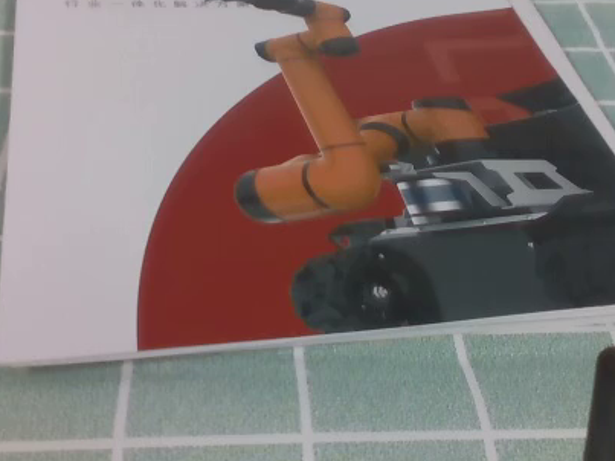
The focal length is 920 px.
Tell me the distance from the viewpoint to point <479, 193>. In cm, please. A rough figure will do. Approx. 30 cm.
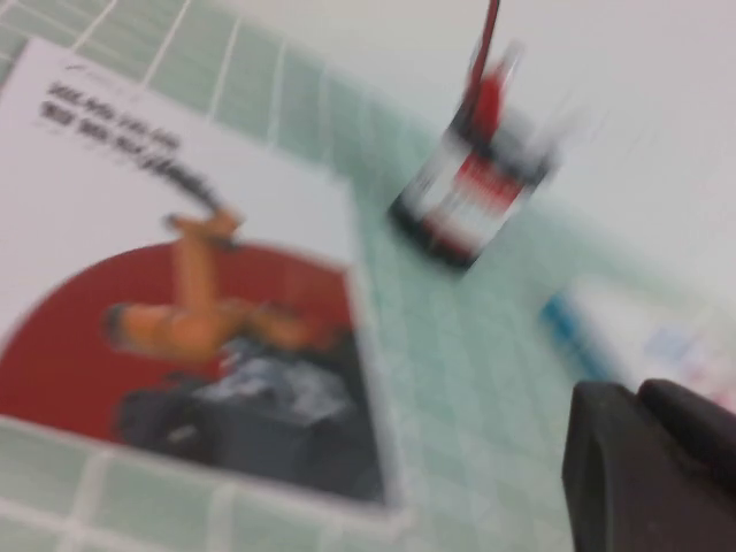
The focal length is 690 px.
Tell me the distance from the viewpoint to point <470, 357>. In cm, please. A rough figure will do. Approx. 45 cm.
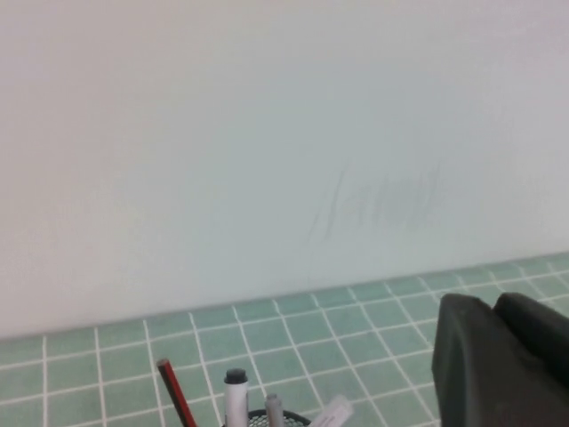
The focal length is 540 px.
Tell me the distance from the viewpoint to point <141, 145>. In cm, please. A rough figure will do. Approx. 50 cm.
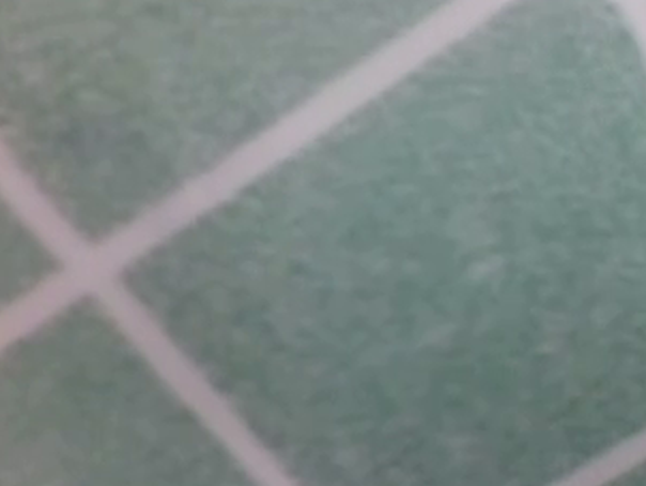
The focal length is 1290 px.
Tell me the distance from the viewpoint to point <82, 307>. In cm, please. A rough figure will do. Approx. 11 cm.
